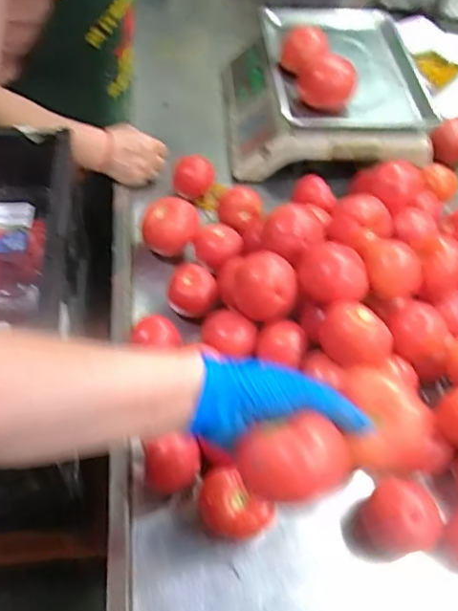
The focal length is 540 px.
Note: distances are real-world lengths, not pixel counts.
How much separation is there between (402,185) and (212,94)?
55.8cm

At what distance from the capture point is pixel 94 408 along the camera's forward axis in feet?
1.168

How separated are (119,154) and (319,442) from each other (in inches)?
23.35

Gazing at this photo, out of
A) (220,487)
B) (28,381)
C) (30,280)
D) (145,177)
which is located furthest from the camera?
(145,177)

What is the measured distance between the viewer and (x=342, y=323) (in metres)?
0.621

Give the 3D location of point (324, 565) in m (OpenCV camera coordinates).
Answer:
(0.106, 0.290, 0.588)

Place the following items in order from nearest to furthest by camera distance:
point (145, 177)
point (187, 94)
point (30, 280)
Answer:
point (30, 280) → point (145, 177) → point (187, 94)

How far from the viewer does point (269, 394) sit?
408mm

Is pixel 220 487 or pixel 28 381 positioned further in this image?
pixel 220 487

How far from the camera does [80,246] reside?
773mm

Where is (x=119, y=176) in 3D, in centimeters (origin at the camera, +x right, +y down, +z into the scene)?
(-17.3, -20.0, 84.8)

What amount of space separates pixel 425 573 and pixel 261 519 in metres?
0.211

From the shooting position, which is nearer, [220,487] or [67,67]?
[220,487]

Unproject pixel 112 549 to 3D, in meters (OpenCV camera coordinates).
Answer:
(-0.122, 0.255, 0.537)

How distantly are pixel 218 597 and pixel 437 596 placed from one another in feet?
0.798

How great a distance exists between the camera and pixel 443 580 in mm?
592

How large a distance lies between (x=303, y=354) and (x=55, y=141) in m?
0.397

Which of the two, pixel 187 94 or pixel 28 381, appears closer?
pixel 28 381

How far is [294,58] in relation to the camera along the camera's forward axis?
872 mm

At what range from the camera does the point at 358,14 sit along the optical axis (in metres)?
1.018

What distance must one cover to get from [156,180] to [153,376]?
0.562m

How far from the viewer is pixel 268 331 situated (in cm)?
66.5

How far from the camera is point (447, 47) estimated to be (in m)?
1.160
